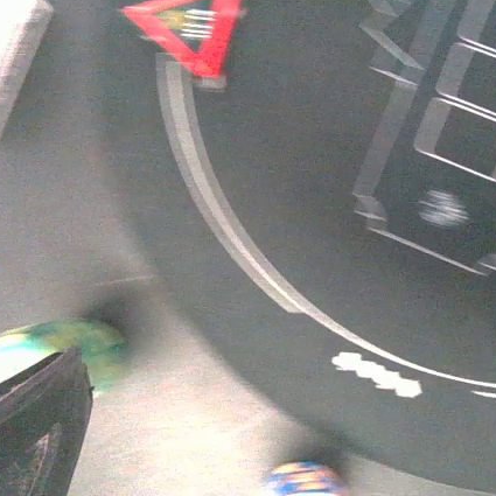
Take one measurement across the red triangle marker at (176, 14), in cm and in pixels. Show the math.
Actual size ≈ 5.4 cm
Endpoints: (141, 3), (231, 31)
Size in the image = √((231 - 141)² + (31 - 3)²) = 94 px
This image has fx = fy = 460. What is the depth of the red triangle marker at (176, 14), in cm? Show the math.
Distance from the camera = focal length · actual size / size in the image = 460 · 5.4 / 94 = 26.4 cm
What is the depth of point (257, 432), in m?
0.233
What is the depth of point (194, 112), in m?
0.259
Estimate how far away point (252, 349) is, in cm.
23.7
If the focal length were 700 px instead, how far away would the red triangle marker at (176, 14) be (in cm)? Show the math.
Distance from the camera = focal length · actual size / size in the image = 700 · 5.4 / 94 = 40.2 cm
